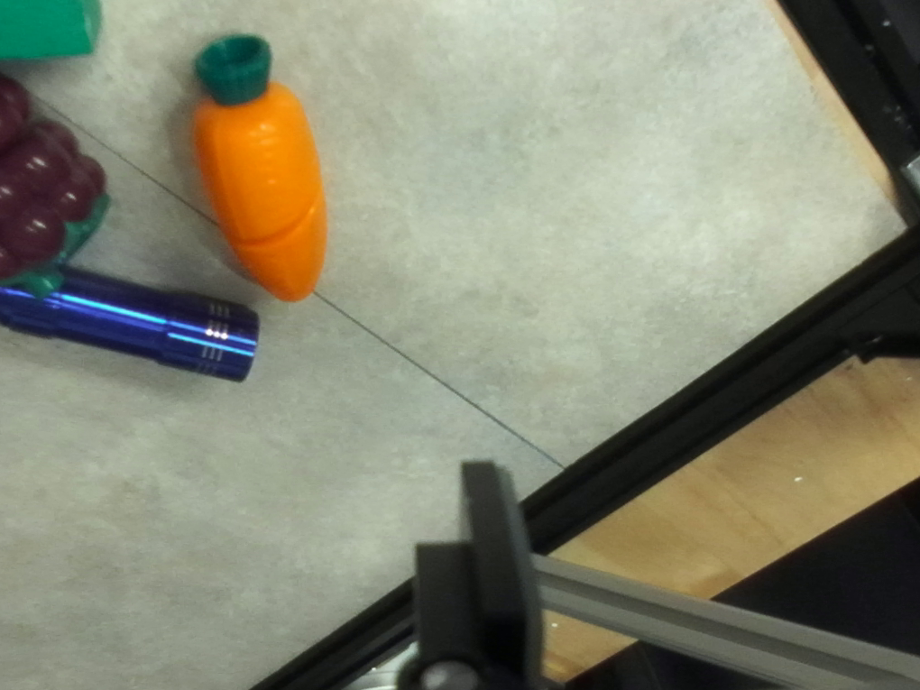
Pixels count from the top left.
[INFO] the carrot measured width: 1.3 inches
[INFO] longest extent of the carrot: 3.1 inches
